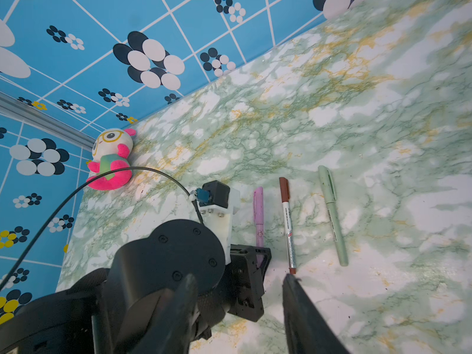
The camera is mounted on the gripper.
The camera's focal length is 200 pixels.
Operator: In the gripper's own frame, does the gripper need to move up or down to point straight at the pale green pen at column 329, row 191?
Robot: Move down.
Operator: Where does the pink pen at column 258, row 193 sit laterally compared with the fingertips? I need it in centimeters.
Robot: That's 3.9 centimeters to the right.
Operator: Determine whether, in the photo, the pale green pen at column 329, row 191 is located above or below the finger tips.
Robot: The pale green pen at column 329, row 191 appears above the finger tips in the photo.
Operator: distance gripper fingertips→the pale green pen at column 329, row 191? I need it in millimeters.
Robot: The pale green pen at column 329, row 191 is 242 millimeters away.
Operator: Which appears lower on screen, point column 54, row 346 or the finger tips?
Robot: In the camera image, point column 54, row 346 appears lower than the finger tips.
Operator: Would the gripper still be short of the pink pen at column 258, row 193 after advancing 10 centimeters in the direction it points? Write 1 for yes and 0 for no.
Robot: 1
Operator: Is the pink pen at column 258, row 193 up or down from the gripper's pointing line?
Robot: Shift down.
